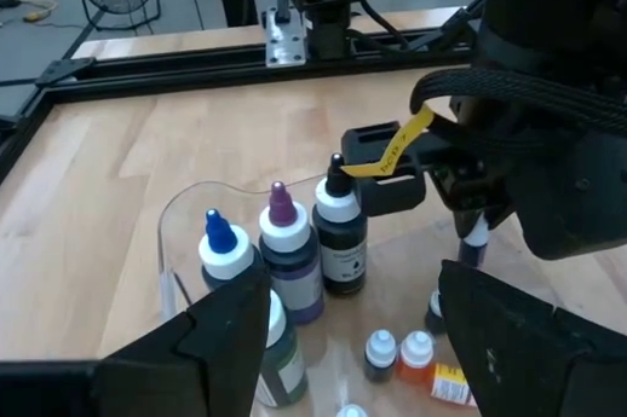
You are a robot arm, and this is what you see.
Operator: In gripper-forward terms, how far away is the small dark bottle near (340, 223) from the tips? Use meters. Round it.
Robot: Around 0.12 meters forward.
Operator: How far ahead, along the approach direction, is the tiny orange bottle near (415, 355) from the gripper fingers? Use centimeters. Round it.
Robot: 9 centimeters forward.
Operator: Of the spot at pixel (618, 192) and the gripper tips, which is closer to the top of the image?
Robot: The spot at pixel (618, 192) is nearer the top of the image than the gripper tips.
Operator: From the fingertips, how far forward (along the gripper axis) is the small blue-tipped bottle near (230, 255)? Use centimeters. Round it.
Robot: 8 centimeters.
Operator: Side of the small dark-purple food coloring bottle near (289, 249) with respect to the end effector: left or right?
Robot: Pretty sure it's left.
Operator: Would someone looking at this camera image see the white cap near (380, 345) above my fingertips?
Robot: No.
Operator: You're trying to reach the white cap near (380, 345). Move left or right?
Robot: Right, judging by the image.
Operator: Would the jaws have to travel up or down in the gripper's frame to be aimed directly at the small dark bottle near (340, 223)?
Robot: In the gripper's own frame, pointing straight at the small dark bottle near (340, 223) requires the gripper to move down.
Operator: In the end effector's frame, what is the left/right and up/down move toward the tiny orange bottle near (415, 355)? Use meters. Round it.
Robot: The sideways and vertical offset from the gripper's axis to the tiny orange bottle near (415, 355) is 0.05 meters to the right and 0.11 meters down.
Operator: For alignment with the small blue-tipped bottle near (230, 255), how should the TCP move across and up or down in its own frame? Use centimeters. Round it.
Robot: To line the gripper up with the small blue-tipped bottle near (230, 255) in its own frame, it should move 5 centimeters to the left and 4 centimeters down.
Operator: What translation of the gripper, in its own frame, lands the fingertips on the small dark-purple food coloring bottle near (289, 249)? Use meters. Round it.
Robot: The fingertips will meet the small dark-purple food coloring bottle near (289, 249) after a gripper-frame move of 0.02 meters to the left, 0.04 meters down and 0.10 meters forward.
